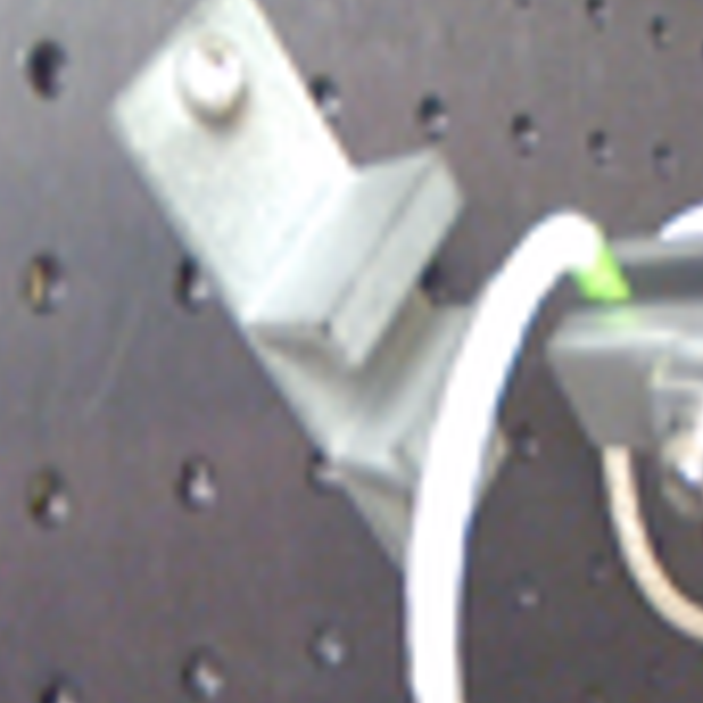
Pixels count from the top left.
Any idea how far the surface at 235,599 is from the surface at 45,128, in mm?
It comes to 64 millimeters.
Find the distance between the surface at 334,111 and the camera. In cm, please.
About 15.1 centimeters.
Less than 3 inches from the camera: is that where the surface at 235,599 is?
no
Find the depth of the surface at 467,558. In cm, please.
Maybe 16.9 centimeters.
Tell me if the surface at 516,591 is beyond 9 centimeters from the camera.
yes
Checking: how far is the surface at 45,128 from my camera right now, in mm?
Depth: 123 millimeters.
